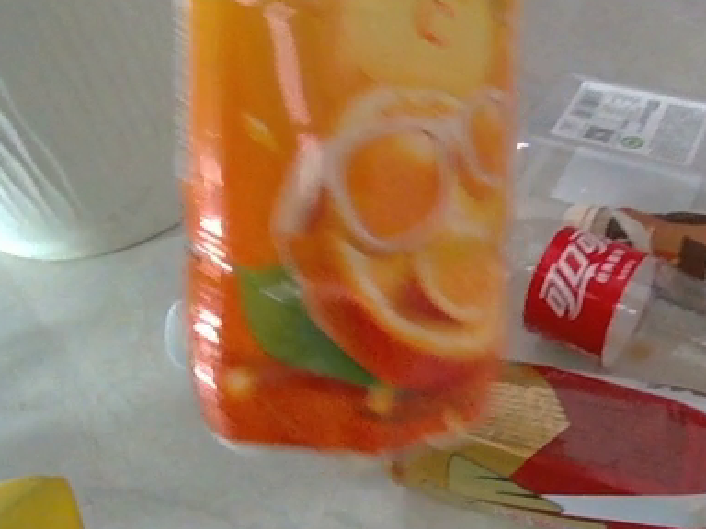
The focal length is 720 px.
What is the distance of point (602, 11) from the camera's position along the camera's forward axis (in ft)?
1.978

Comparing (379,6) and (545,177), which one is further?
(545,177)

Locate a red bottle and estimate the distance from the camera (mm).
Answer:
(583, 467), 279 mm

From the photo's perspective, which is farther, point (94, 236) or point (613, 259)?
point (94, 236)

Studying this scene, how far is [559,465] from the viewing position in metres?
0.282

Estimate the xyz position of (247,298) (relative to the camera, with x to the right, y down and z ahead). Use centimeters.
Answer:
(-1.7, 0.6, 12.4)

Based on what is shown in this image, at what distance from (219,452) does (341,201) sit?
0.303 m

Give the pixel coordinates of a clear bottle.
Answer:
[638,127]

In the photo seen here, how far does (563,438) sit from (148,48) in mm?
318

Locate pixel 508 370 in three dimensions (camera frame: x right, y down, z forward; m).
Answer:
(0.069, 0.047, 0.316)

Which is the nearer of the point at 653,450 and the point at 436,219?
the point at 436,219

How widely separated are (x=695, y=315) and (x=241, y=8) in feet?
1.038

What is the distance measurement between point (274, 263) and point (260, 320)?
0.010m

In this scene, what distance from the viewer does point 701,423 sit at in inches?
10.84

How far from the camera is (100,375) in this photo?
0.443 metres

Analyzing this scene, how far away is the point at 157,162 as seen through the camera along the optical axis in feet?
1.572

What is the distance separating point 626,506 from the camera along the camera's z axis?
0.885 ft

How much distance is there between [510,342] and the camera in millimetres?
400

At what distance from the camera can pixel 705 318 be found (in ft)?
1.150
